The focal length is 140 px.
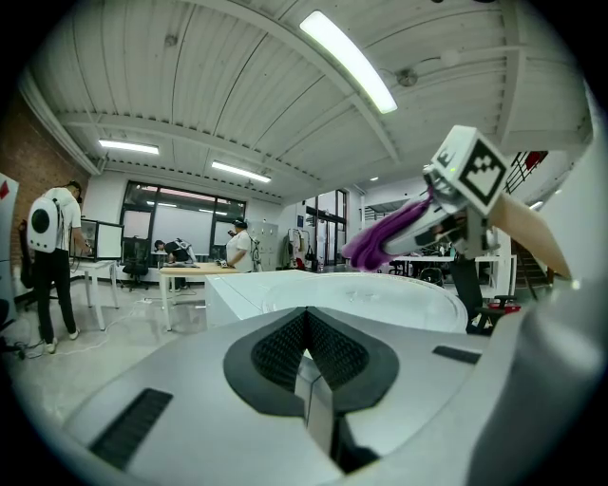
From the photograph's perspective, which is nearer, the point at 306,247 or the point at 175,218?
the point at 175,218

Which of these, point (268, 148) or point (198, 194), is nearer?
point (268, 148)

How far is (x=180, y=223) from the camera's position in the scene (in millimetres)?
3236

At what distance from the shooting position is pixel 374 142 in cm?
204.9

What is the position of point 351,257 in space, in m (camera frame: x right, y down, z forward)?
(0.080, 0.032, 0.233)

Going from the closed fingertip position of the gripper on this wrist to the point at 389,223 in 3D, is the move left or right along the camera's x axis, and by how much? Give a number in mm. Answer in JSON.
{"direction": "right", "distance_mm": 119}

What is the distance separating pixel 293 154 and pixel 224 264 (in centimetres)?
234.0

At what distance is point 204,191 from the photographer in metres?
3.539

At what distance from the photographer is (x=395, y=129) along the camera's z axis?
1.645 meters

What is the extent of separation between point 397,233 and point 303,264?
5108mm

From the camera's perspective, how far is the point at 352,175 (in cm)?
301.2

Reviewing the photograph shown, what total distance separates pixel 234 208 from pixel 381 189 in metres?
5.966

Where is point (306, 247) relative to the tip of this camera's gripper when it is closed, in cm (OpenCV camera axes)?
(7.3, 28.5, 534.8)

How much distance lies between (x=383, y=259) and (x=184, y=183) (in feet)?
15.630

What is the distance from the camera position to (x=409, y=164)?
6.967 feet

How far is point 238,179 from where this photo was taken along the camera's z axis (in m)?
3.633

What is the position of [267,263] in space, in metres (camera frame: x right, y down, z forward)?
(-1.101, 0.749, 4.172)

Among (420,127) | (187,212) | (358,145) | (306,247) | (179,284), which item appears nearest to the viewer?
(420,127)

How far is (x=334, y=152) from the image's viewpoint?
8.041ft

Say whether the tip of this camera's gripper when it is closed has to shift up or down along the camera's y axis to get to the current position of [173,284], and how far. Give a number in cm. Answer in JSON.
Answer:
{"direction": "down", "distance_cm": 79.0}

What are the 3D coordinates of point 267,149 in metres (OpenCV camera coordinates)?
(-0.689, -1.670, 2.391)

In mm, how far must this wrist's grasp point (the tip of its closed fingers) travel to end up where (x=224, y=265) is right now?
2302

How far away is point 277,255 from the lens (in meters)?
4.843

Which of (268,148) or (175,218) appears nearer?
(268,148)

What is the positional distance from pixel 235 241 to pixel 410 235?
7.279 feet

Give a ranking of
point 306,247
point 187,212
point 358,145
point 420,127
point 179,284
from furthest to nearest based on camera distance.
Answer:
point 306,247, point 187,212, point 179,284, point 358,145, point 420,127

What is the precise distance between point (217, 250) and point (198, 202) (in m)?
1.513
